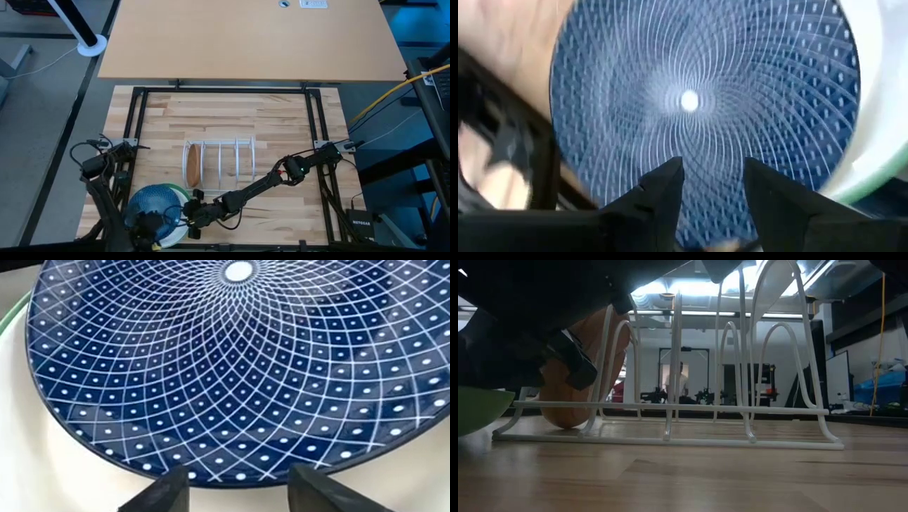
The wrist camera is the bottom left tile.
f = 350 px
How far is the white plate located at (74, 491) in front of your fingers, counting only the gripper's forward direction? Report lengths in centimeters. 3.1 centimeters
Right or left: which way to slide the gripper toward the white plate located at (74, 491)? left
